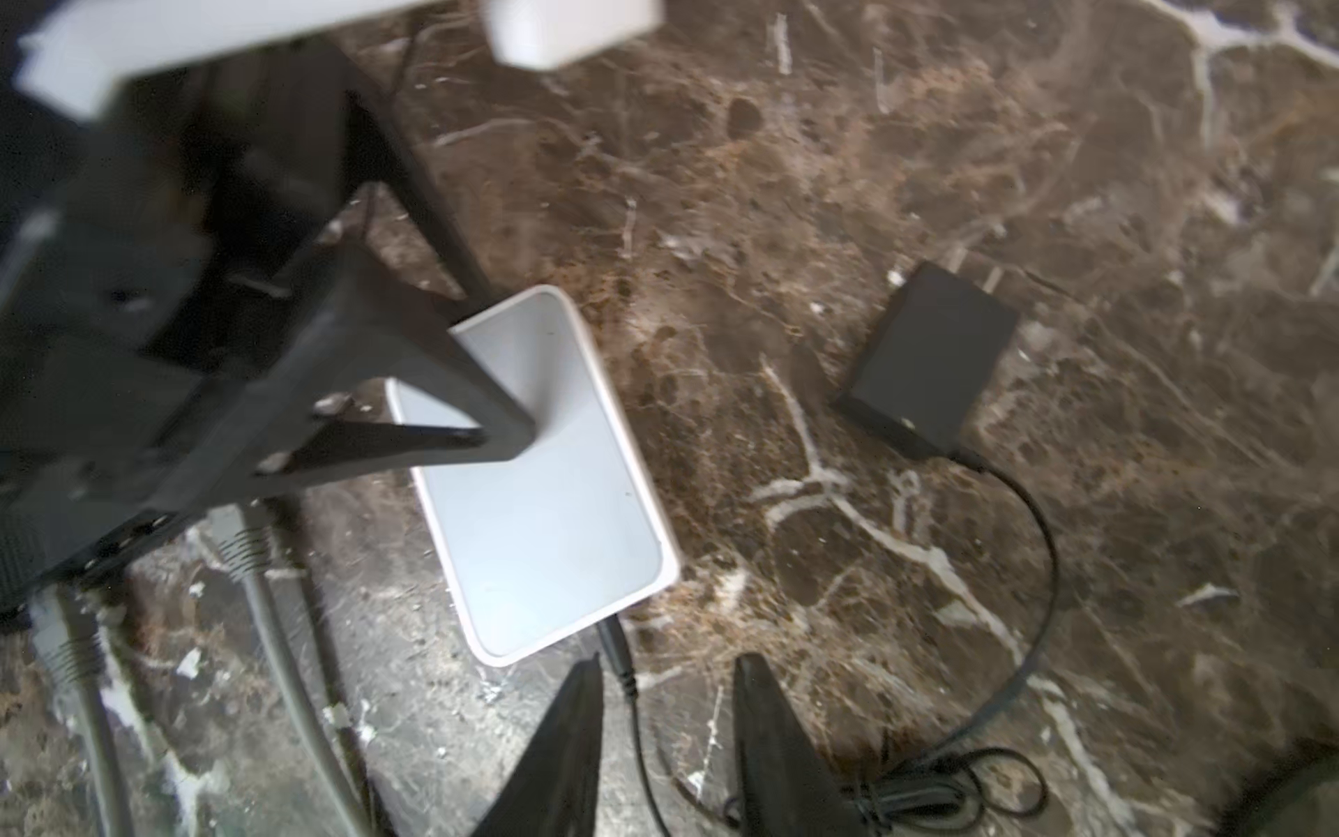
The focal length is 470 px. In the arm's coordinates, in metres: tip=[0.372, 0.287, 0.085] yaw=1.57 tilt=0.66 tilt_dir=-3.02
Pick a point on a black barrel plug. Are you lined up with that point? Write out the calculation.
Black barrel plug: pixel (614, 648)
Spot straight below the gripper: (684, 608)
Offset right in the picture ≈ -0.024 m
Offset up in the picture ≈ -0.013 m
Picture right, in the arm's axes = (cos(yaw), sin(yaw)) = (cos(1.57), sin(1.57)) = (0.001, 1.000)
Picture up, in the arm's axes = (-sin(yaw), cos(yaw)) = (-1.000, 0.001)
Move = offset right × picture right + offset up × picture up = -0.024 × (0.001, 1.000) + (-0.013) × (-1.000, 0.001) = (0.013, -0.024) m
Goal = tip + move = (0.372, 0.287) + (0.013, -0.024) = (0.385, 0.263) m
Length of the move = √(0.013² + (-0.024)²) = 0.027 m
Lined up (within 0.02 m)? 0.027 ≥ 0.02, so no
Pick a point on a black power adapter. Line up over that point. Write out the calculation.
Black power adapter: pixel (932, 361)
Spot straight below the gripper: (684, 608)
Offset right in the picture ≈ 0.079 m
Offset up in the picture ≈ 0.073 m
Picture right, in the arm's axes = (cos(yaw), sin(yaw)) = (cos(1.57), sin(1.57)) = (0.001, 1.000)
Picture up, in the arm's axes = (-sin(yaw), cos(yaw)) = (-1.000, 0.001)
Move = offset right × picture right + offset up × picture up = 0.079 × (0.001, 1.000) + 0.073 × (-1.000, 0.001) = (-0.073, 0.079) m
Goal = tip + move = (0.372, 0.287) + (-0.073, 0.079) = (0.299, 0.366) m
Length of the move = √((-0.073)² + 0.079²) = 0.108 m
Already lined up (within 0.02 m)? 0.108 ≥ 0.02, so no
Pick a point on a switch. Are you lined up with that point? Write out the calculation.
Switch: pixel (551, 492)
Spot straight below the gripper: (684, 608)
Offset right in the picture ≈ -0.040 m
Offset up in the picture ≈ 0.037 m
Picture right, in the arm's axes = (cos(yaw), sin(yaw)) = (cos(1.57), sin(1.57)) = (0.001, 1.000)
Picture up, in the arm's axes = (-sin(yaw), cos(yaw)) = (-1.000, 0.001)
Move = offset right × picture right + offset up × picture up = -0.040 × (0.001, 1.000) + 0.037 × (-1.000, 0.001) = (-0.037, -0.040) m
Goal = tip + move = (0.372, 0.287) + (-0.037, -0.040) = (0.335, 0.247) m
Length of the move = √((-0.037)² + (-0.040)²) = 0.054 m
Lined up (within 0.02 m)? 0.054 ≥ 0.02, so no
